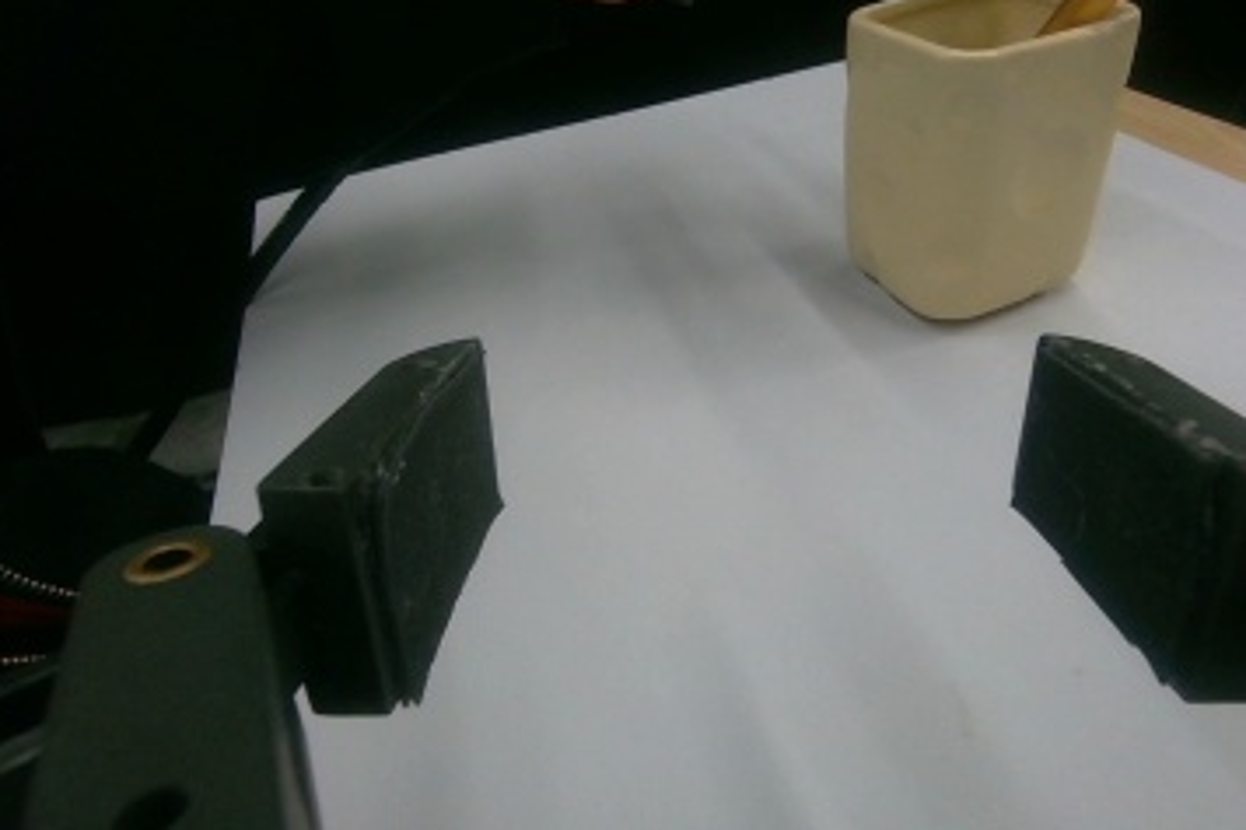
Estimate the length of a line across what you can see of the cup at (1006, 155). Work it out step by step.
Real size ≈ 9.9 cm
Opposite edges: (845, 155), (1107, 155)
Size in pixels = 1107 − 845 = 262 px
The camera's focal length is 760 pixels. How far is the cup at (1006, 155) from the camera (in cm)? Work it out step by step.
Depth = focal length × real size ÷ size in pixels = 760 × 9.9 ÷ 262 = 28.7 cm
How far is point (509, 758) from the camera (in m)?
0.199
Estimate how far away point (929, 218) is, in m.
0.289
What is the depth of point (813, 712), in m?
0.199
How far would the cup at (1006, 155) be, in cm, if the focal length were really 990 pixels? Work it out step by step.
Depth = focal length × real size ÷ size in pixels = 990 × 9.9 ÷ 262 = 37.4 cm
